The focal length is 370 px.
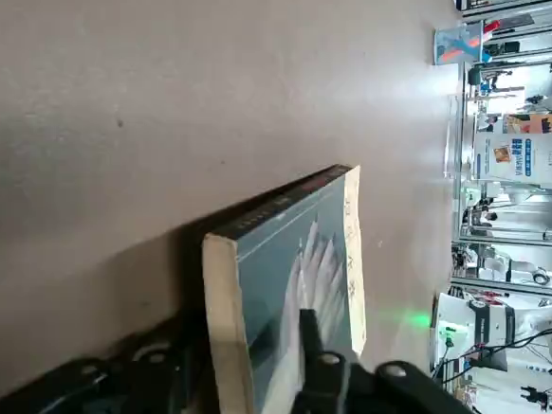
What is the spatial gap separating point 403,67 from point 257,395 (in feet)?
1.74

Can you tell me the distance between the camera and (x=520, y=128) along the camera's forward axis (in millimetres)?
1257

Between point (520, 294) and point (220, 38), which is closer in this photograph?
point (220, 38)

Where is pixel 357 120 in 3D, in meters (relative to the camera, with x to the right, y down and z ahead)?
(0.077, -0.082, 0.351)

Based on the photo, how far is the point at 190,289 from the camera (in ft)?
0.51

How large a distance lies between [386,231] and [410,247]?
0.21m

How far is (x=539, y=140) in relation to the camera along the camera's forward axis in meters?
1.21

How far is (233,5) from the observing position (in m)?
0.17

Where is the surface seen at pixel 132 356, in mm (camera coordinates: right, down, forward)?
(-51, 54, 130)

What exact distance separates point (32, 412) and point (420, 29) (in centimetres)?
76.9

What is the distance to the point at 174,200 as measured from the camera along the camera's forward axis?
5.70 inches

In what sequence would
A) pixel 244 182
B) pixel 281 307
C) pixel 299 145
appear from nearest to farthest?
pixel 281 307 < pixel 244 182 < pixel 299 145

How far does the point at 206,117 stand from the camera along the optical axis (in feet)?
0.52

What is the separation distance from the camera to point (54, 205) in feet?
0.34

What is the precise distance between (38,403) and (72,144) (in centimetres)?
6.9

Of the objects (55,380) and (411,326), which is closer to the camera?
(55,380)

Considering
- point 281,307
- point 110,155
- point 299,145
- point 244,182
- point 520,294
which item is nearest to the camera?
point 110,155

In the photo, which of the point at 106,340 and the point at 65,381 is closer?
the point at 65,381

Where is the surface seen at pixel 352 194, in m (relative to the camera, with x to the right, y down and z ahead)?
(0.060, -0.010, 0.291)

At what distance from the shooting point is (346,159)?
0.33m

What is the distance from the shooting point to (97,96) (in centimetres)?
11.3

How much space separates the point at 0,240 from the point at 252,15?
15.4 cm

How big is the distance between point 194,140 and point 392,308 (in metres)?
0.47
